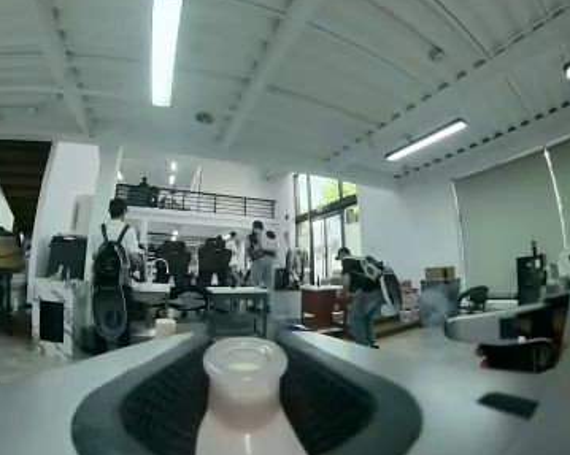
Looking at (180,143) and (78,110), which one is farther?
(180,143)

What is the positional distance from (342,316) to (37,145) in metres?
5.58

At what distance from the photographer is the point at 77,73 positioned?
1656 mm

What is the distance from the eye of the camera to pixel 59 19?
1.02 metres

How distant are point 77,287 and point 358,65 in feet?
12.26

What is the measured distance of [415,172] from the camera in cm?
494.0

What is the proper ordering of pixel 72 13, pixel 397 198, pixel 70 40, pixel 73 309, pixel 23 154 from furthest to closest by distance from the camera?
pixel 397 198 → pixel 23 154 → pixel 73 309 → pixel 70 40 → pixel 72 13

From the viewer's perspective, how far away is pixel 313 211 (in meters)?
6.84

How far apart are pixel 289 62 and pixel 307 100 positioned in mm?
649

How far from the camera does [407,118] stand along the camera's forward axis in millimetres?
2919

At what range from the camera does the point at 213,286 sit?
3.36 m

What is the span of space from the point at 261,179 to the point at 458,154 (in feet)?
15.62

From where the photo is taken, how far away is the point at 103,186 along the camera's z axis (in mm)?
2531

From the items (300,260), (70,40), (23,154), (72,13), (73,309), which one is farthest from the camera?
(300,260)

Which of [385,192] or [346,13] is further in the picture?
[385,192]

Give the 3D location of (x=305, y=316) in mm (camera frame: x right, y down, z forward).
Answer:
(354, 1430, 3805)

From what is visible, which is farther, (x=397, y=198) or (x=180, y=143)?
(x=397, y=198)

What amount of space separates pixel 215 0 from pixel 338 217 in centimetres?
573.1

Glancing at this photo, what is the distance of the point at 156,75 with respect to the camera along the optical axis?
159.8 centimetres

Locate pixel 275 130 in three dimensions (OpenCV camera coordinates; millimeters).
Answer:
(-110, -1392, 3292)

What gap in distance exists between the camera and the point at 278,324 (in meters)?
3.69

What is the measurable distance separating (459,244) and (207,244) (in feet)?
14.78

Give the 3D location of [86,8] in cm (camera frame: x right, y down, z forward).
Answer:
(-149.4, -175.5, 104.3)
